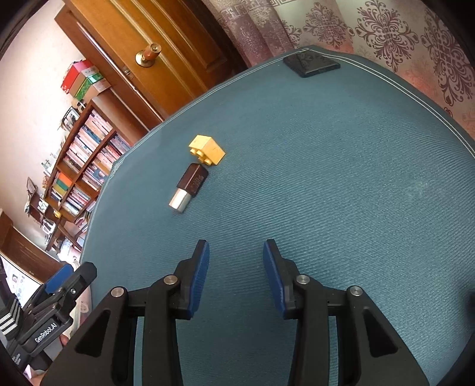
Input: In this picture, how far from the camera is the flat black case @ (312,64)?
1. 48.3 cm 2. 186.4 cm 3. 24.6 cm 4. 94.8 cm
Output: 3
Input: Wider than 4 cm? I mean the yellow toy brick @ (207,149).
1. No 2. Yes
Output: 1
Input: I'm wondering how far the yellow toy brick @ (207,149) is from the flat black case @ (312,64).
1. 53.8 cm 2. 12.8 cm 3. 6.3 cm 4. 26.3 cm
Output: 4
